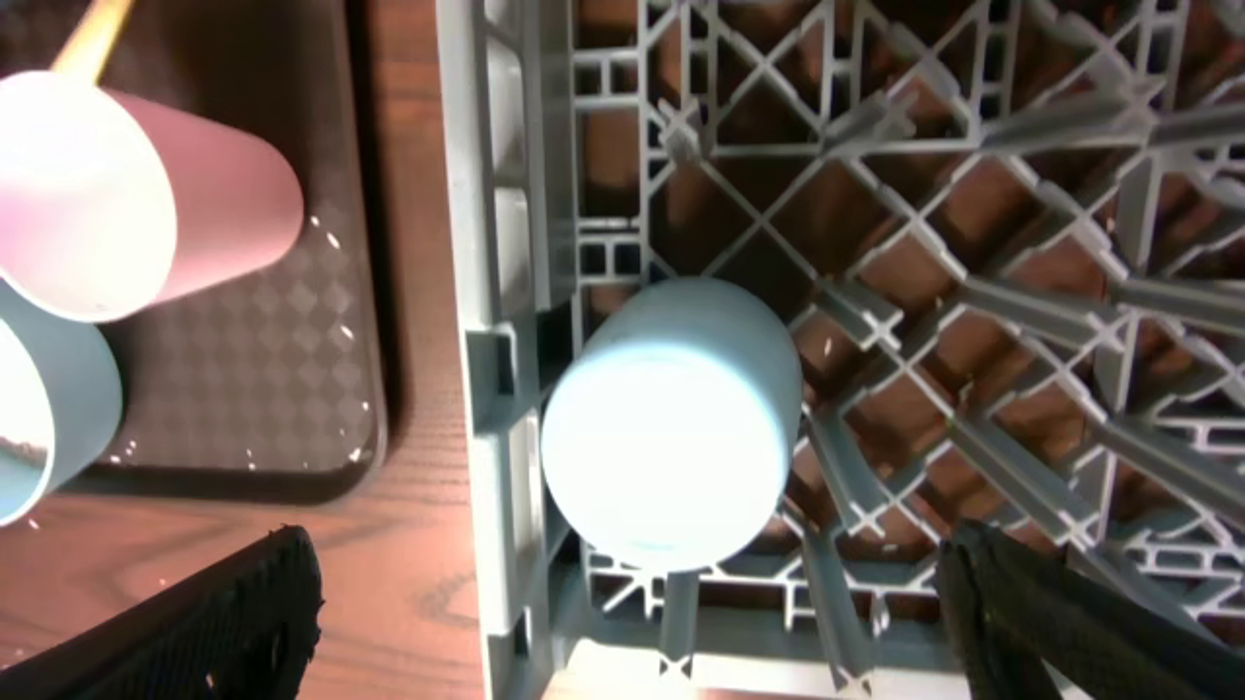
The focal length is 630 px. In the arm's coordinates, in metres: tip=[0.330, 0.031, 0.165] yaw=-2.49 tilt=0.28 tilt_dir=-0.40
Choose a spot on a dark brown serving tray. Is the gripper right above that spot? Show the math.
Dark brown serving tray: pixel (253, 426)
Spot straight below the gripper: (646, 466)
Error right in the picture: about -0.204 m
Error up in the picture: about -0.043 m (measured parallel to the ground, though from here the point appears above the landing spot)
Picture right, in the arm's axes = (cos(yaw), sin(yaw)) = (cos(-2.49), sin(-2.49)) = (-0.795, -0.606)
Picture up, in the arm's axes = (-sin(yaw), cos(yaw)) = (0.606, -0.795)
Move = error right * picture right + error up * picture up = -0.204 * (-0.795, -0.606) + (-0.043) * (0.606, -0.795) = (0.136, 0.158) m
New position = tip + move = (0.330, 0.031) + (0.136, 0.158) = (0.466, 0.189) m
Length of the move = sqrt(0.136^2 + 0.158^2) = 0.208 m
Lined up (within 0.02 m)? 0.208 >= 0.02, so no
